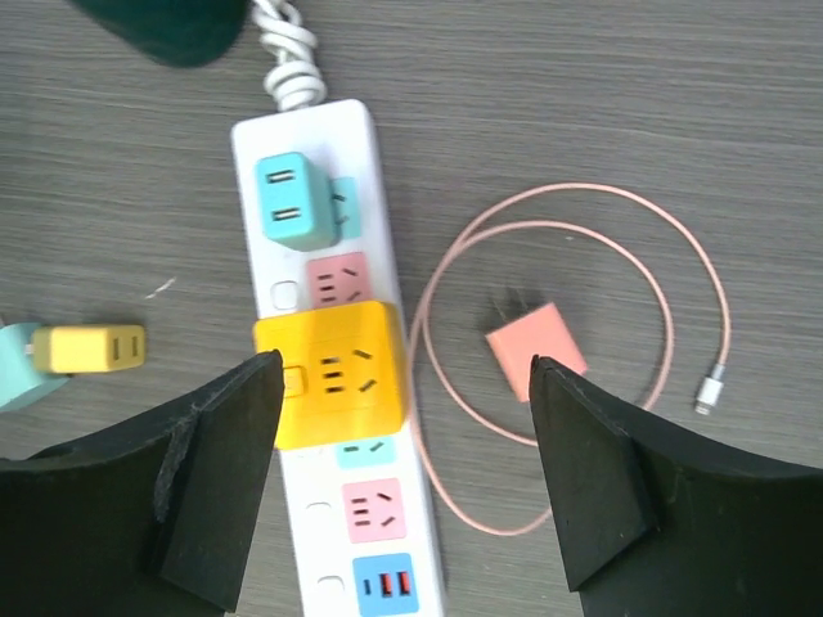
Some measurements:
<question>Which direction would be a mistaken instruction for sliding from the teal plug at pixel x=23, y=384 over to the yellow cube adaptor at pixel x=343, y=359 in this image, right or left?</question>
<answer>Left.</answer>
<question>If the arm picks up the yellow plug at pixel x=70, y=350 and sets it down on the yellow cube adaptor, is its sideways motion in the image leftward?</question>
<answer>No.</answer>
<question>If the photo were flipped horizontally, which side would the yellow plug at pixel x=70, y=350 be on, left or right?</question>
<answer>Right.</answer>
